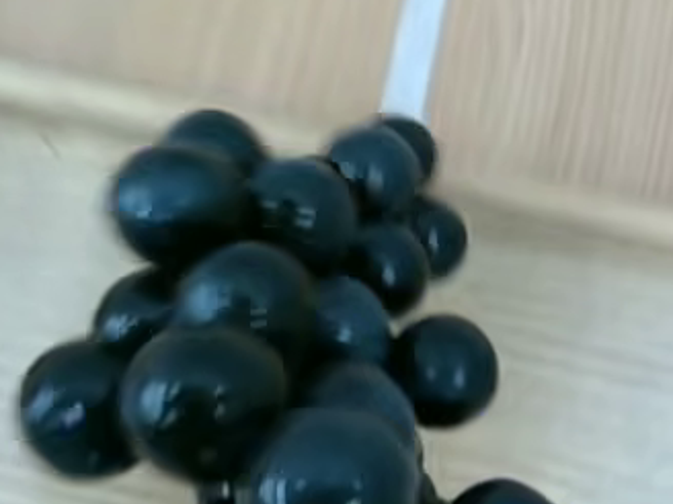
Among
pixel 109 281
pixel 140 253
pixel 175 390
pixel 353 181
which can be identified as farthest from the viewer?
pixel 109 281

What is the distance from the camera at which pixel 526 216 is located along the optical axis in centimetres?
20.6

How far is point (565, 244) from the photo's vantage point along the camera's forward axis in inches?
8.45

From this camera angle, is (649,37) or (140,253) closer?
(140,253)

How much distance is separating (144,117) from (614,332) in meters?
0.137

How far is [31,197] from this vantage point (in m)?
0.228

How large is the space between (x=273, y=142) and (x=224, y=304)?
4.30 inches

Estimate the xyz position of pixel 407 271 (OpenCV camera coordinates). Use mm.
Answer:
(13, 4, 144)

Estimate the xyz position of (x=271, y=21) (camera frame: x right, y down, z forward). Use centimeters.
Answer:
(-1.8, -6.8, 24.4)

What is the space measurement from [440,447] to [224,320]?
11.4 cm

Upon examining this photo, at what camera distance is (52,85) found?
0.218 meters

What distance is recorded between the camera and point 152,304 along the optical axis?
0.123 m

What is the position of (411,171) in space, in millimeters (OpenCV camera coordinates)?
(15, -16, 159)

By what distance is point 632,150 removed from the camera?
0.229 meters

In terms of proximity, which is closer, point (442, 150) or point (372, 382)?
point (372, 382)

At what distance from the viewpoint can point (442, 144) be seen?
0.763 ft

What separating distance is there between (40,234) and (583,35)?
0.544 ft

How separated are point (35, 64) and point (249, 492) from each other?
0.619ft

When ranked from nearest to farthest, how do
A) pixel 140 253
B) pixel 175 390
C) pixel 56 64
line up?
pixel 175 390 → pixel 140 253 → pixel 56 64

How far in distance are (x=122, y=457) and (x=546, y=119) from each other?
0.163m

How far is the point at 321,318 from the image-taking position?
0.122 m

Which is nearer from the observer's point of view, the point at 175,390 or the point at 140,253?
the point at 175,390

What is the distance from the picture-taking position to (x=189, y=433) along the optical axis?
9.9cm
